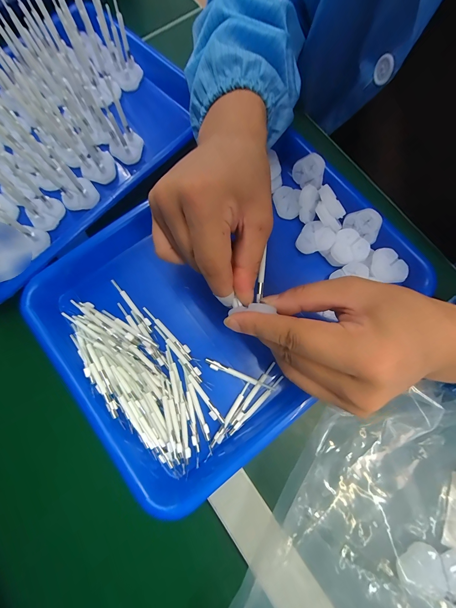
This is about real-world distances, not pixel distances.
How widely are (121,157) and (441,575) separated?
1.618ft

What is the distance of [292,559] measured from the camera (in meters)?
0.212

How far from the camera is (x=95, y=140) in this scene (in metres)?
0.299

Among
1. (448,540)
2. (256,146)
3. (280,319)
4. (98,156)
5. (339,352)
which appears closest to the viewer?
(339,352)

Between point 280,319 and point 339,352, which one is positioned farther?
point 280,319

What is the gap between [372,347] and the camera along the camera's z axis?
0.137 meters

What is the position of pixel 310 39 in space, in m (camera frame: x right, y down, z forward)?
(0.079, -0.254, 0.249)

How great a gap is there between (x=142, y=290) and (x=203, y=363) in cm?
9.8

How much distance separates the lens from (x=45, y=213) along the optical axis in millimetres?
274

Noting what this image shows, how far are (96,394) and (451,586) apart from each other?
32.7 centimetres

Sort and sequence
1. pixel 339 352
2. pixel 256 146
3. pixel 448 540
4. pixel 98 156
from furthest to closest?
pixel 98 156 → pixel 448 540 → pixel 256 146 → pixel 339 352

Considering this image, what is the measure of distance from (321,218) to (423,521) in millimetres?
291

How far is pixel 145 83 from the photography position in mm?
330

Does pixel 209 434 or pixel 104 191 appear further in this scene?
pixel 104 191

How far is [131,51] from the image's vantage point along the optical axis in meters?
0.307

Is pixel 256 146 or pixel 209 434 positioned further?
pixel 209 434

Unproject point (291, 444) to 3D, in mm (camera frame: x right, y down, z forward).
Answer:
(61, 134, 248)

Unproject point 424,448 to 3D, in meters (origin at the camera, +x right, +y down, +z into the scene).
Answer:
(0.183, 0.134, 0.241)

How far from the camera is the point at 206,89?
216 mm

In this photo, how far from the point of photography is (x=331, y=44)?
0.249 m

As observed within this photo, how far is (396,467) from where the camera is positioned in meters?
0.238

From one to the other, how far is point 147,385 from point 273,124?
26.4cm

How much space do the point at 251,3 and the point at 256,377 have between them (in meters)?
0.322
